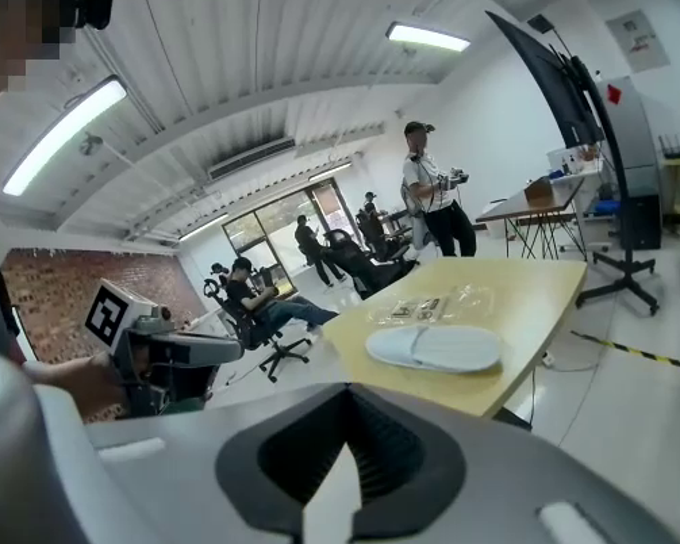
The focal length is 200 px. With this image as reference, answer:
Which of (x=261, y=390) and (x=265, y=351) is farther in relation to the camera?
(x=265, y=351)

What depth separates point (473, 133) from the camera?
249.8cm

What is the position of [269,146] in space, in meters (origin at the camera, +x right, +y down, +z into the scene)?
(-1.062, -1.876, 2.758)

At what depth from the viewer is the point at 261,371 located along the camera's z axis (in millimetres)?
2335

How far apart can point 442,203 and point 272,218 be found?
13.028 feet

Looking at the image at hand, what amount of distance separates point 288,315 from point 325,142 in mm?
3513

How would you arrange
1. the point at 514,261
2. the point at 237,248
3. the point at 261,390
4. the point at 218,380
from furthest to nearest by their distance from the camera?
1. the point at 237,248
2. the point at 218,380
3. the point at 261,390
4. the point at 514,261

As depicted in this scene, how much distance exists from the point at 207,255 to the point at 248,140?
9.365ft

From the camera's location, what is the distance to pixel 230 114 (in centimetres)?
172.4

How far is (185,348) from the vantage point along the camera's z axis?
19.0 cm

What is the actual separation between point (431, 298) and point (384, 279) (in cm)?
126.4

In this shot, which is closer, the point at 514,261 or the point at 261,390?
the point at 514,261

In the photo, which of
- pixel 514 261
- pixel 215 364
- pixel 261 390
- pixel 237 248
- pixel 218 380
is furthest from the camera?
pixel 237 248

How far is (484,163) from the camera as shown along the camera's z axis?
8.517 ft

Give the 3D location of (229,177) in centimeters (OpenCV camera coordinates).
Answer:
(-167.6, -142.6, 277.5)

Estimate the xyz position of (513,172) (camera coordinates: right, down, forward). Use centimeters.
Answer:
(249.2, -149.7, 226.5)

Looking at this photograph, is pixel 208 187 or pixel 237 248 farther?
pixel 237 248

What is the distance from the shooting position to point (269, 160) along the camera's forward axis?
2909 mm

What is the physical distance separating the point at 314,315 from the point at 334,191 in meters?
3.640

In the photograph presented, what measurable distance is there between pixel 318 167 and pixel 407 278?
4.704 m

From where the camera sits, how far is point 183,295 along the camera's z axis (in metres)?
3.654

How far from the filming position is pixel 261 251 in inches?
186.40

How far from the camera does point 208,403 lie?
6.650ft
